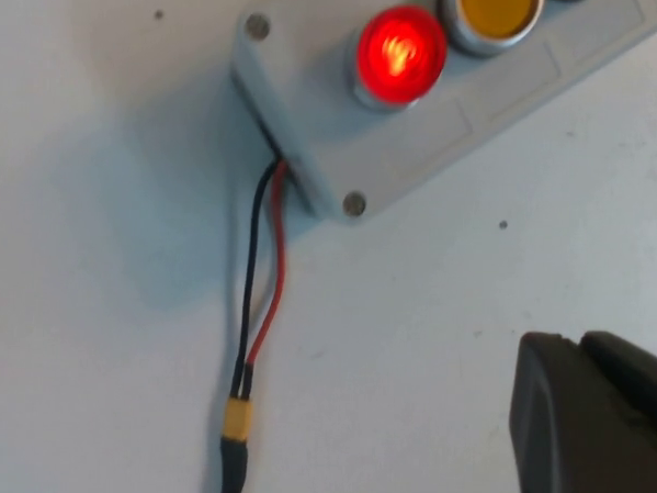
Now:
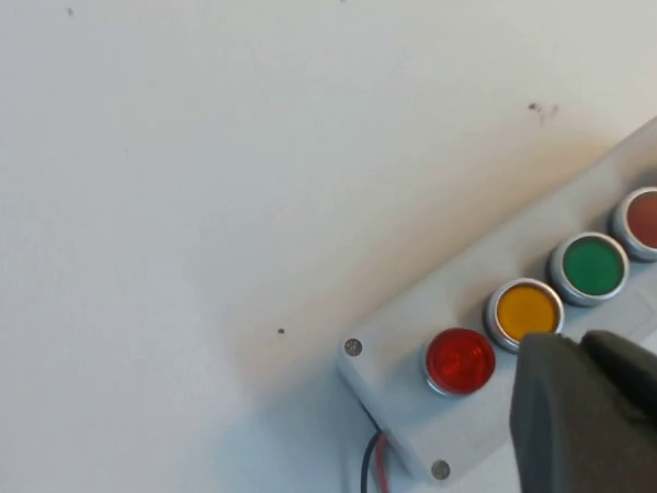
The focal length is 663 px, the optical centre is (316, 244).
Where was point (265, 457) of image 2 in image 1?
[134, 182]
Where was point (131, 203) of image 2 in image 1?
out of view
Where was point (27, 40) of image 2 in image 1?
out of view
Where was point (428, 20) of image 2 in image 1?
out of view
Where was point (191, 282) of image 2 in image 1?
out of view
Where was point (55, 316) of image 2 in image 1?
out of view
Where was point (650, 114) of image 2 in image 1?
out of view
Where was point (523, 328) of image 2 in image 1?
[490, 19]
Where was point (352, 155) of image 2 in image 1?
out of view
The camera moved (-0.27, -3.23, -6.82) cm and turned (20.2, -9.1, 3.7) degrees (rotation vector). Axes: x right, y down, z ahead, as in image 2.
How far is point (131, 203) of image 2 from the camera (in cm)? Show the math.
Same point in image 1: out of view, so can't triangulate
Estimated depth ≈ 36.0 cm
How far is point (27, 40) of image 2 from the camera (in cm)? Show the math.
Same point in image 1: out of view, so can't triangulate
Estimated depth ≈ 38.4 cm
